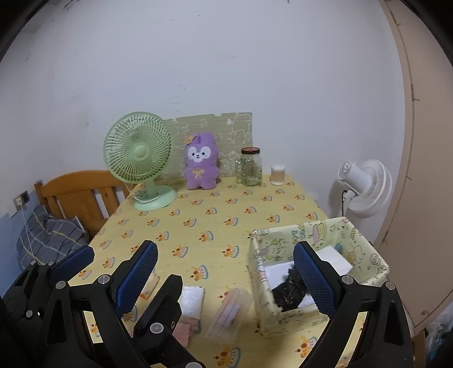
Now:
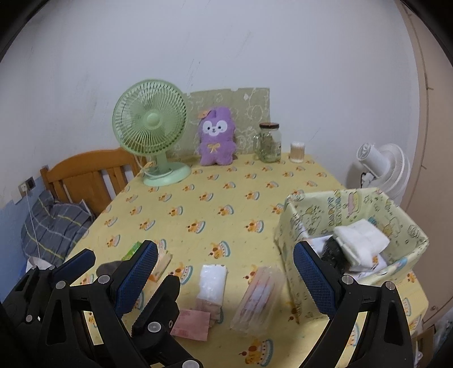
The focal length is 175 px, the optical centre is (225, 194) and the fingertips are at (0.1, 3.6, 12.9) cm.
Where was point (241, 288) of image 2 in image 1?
[215, 305]
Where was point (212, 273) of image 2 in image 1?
[191, 293]
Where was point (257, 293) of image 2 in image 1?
[227, 310]
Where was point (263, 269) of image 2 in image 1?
[234, 290]
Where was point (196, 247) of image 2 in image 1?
[180, 270]
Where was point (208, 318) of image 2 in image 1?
[188, 328]
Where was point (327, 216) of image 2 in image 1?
[292, 246]
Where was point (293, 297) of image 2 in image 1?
[257, 314]
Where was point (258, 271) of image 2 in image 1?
[230, 292]
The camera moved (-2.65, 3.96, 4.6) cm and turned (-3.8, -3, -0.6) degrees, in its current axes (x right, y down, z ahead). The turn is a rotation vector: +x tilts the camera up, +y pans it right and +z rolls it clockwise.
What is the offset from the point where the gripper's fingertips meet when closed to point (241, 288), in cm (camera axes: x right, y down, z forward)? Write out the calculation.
Match in image 1: (215, 305)
Lens distortion: too large to triangulate
Depth: about 21.8 cm
Right of the camera: about 2.3 cm
Down from the camera: about 13.1 cm
Offset = (right, down, depth) - fingertips = (2.3, 13.1, 21.8) - (0.1, 3.6, 12.9) = (2.2, 9.5, 8.9) cm
Between the fingers? no
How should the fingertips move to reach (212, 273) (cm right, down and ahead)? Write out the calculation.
Match in image 1: (191, 293)
Lens distortion: too large to triangulate
Depth: about 22.4 cm
Right of the camera: about -1.8 cm
Down from the camera: about 10.9 cm
Offset = (right, down, depth) - fingertips = (-1.8, 10.9, 22.4) - (0.1, 3.6, 12.9) = (-1.9, 7.3, 9.5) cm
Between the fingers? no
